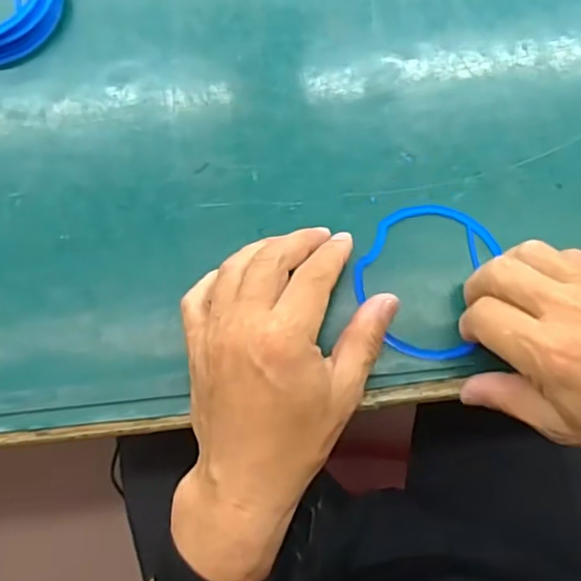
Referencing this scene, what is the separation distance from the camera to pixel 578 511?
544 mm

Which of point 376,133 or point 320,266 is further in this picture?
point 376,133

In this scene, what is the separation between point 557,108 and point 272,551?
31.8 centimetres

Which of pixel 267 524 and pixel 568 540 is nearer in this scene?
pixel 267 524

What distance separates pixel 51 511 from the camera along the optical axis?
1115 mm

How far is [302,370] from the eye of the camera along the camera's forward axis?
313 millimetres

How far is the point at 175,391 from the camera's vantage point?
14.71 inches

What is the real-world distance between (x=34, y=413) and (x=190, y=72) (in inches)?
9.15

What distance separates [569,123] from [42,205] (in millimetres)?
349

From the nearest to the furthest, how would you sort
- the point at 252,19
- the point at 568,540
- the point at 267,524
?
the point at 267,524 < the point at 252,19 < the point at 568,540

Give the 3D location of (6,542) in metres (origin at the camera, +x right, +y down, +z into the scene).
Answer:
(-0.458, 0.400, 1.108)

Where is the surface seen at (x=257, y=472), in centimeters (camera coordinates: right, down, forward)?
(-1.4, 8.5, 31.1)

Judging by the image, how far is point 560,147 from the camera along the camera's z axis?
384 mm

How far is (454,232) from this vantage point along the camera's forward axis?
0.380 meters

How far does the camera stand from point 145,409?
37.5 centimetres

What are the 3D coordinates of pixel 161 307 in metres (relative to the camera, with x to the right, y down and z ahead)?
(-0.077, 0.008, 0.384)

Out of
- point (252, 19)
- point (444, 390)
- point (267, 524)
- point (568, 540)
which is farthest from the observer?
point (568, 540)

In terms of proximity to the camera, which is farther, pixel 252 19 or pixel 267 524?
pixel 252 19

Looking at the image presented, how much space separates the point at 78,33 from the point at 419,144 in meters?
0.252

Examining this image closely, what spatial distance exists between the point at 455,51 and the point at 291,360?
0.245 meters

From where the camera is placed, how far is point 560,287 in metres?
0.300

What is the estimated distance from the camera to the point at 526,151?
38.3cm

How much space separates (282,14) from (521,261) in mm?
237
